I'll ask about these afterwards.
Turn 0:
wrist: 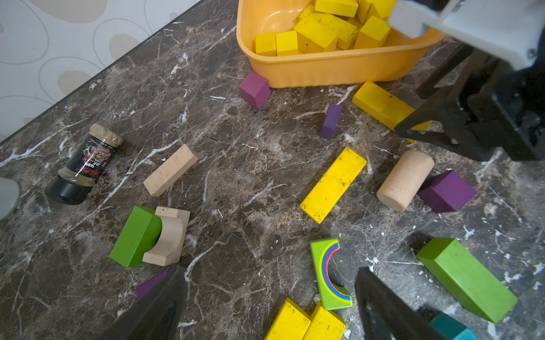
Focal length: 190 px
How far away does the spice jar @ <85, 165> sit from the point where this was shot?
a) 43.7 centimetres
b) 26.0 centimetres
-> b
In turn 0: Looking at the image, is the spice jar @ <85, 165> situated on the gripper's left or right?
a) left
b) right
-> a
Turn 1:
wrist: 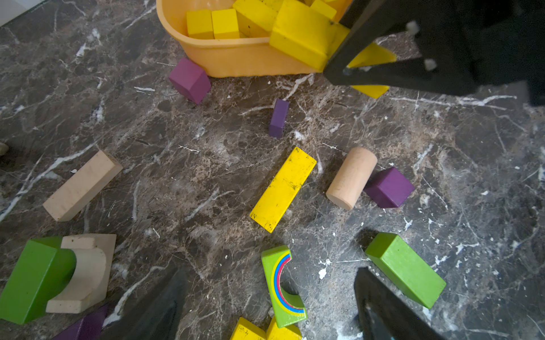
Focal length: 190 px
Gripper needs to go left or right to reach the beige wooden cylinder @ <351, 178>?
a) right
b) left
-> a
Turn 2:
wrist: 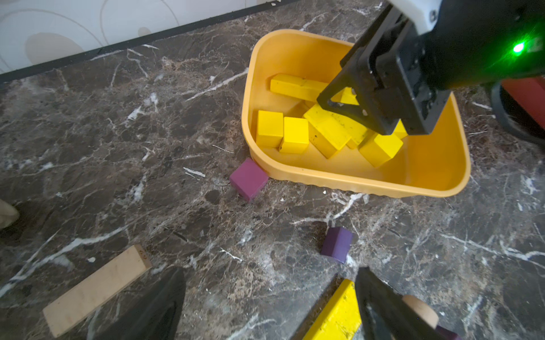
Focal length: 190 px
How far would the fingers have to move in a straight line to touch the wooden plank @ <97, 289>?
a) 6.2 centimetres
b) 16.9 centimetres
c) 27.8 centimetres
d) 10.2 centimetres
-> b
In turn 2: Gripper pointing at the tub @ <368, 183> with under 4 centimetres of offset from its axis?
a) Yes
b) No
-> b
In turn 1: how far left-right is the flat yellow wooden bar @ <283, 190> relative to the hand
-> 1.4 centimetres to the right
